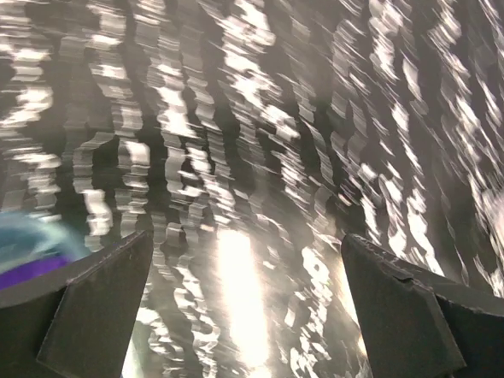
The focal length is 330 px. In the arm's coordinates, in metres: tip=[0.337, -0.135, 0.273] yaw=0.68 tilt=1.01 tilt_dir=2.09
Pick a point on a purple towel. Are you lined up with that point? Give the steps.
Purple towel: at (22, 272)
Going straight down, the gripper lands at: (195, 240)
Gap right in the picture ≈ -0.179 m
Gap up in the picture ≈ -0.035 m
Picture right, in the arm's axes = (cos(yaw), sin(yaw)) = (cos(0.68), sin(0.68)) = (0.778, 0.629)
Picture up, in the arm's axes = (-sin(yaw), cos(yaw)) = (-0.629, 0.778)
Move = gap right * picture right + gap up * picture up = -0.179 * (0.778, 0.629) + (-0.035) * (-0.629, 0.778) = (-0.117, -0.140) m
Target = tip + move = (0.337, -0.135) + (-0.117, -0.140) = (0.220, -0.275) m
Length of the move = sqrt((-0.117)^2 + (-0.140)^2) = 0.182 m
Lined up (within 0.02 m)? 0.182 >= 0.02, so no
